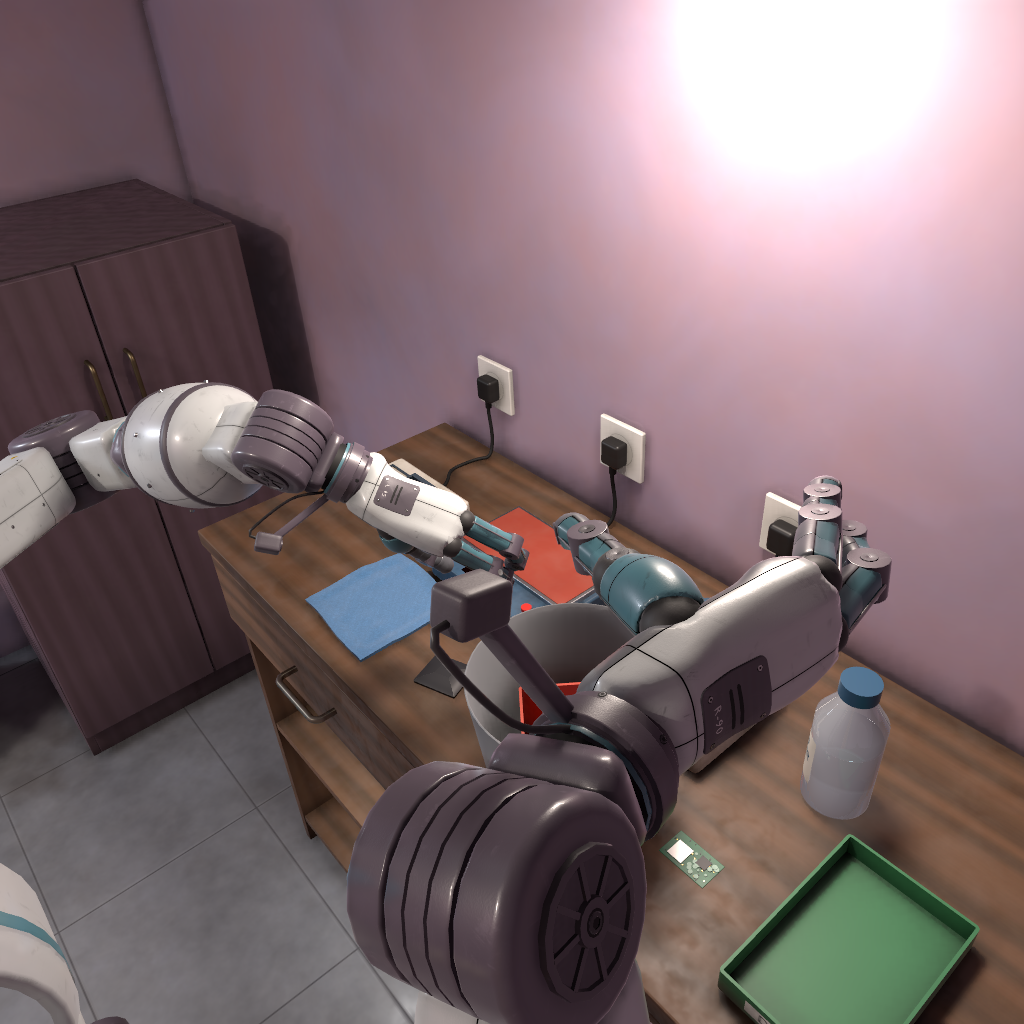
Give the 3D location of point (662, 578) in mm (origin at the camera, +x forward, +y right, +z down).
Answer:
(394, 68, 30)

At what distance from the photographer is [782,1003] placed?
2.458 ft

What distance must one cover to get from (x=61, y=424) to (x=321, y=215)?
2.520ft

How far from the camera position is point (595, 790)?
0.317 metres

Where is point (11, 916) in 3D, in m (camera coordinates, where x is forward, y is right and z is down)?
(0.489, -0.281, 0.227)

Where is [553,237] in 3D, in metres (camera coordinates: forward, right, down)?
(1.205, 0.057, -0.380)

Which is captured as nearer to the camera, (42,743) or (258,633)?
(258,633)

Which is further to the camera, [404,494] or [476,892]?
[404,494]

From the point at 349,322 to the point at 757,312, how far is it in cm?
101.6

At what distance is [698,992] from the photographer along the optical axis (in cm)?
76.4

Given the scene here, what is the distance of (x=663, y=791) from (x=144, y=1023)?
5.280ft

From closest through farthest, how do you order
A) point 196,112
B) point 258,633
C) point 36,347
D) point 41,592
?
point 258,633, point 36,347, point 41,592, point 196,112

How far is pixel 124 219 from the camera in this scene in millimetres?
1781

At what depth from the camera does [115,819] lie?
1899 millimetres

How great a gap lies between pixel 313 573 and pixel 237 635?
0.976 meters

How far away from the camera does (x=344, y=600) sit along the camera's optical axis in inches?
47.94

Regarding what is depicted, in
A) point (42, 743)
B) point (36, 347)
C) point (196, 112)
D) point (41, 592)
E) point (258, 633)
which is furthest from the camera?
point (42, 743)

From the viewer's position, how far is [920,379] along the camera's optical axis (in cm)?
87.3

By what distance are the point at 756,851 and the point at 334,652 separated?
56.8cm

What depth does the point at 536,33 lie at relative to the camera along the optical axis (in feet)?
3.535

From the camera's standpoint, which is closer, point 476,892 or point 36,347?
point 476,892

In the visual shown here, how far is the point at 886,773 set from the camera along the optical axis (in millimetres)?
940

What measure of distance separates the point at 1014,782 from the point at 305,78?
4.948ft
